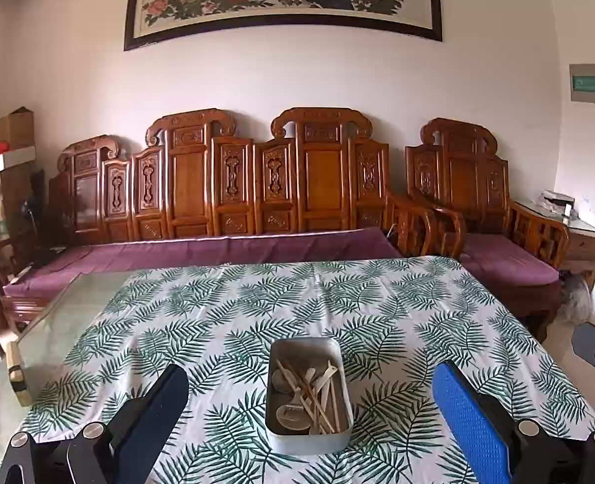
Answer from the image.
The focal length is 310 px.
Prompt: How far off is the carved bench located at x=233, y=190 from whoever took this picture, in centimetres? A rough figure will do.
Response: 154 centimetres

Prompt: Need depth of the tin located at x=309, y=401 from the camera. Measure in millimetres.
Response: 426 millimetres

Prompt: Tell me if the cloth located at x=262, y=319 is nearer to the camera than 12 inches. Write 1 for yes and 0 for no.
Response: 0

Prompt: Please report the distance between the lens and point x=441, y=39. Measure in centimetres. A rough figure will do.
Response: 134 centimetres

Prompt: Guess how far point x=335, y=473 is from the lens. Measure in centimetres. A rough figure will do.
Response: 32 centimetres

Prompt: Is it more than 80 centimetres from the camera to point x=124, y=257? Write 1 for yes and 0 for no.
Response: 1

